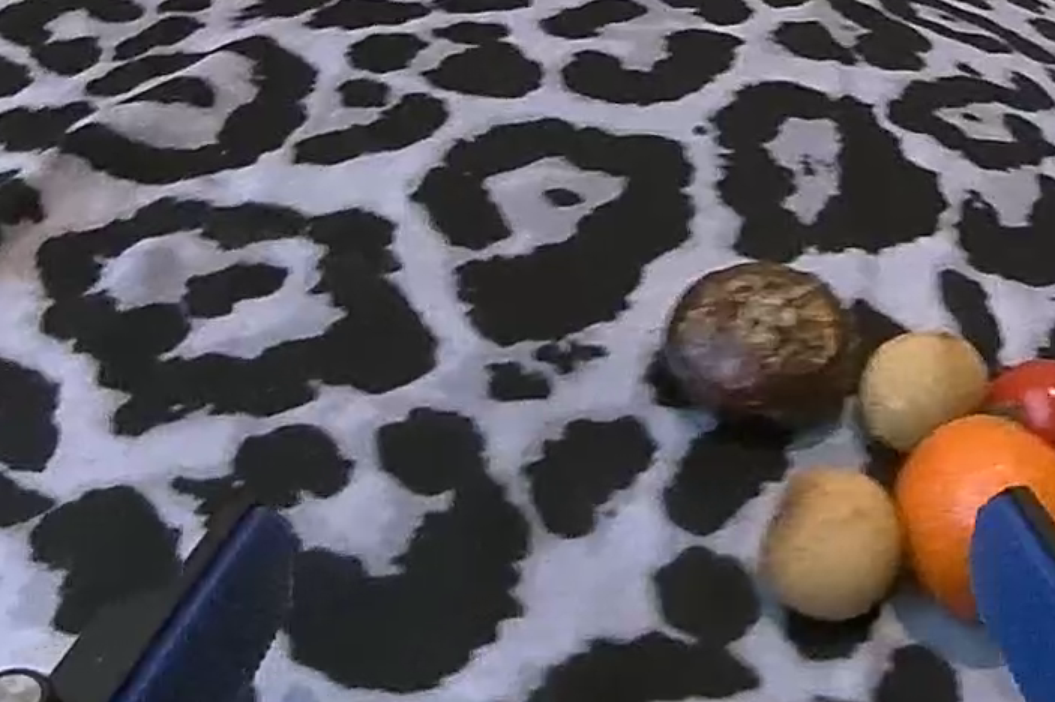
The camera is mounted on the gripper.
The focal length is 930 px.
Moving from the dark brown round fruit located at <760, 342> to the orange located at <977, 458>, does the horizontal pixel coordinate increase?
Yes
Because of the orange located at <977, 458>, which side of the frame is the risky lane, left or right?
Right
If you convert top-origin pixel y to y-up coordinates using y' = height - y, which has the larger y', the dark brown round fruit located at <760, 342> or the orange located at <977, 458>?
The dark brown round fruit
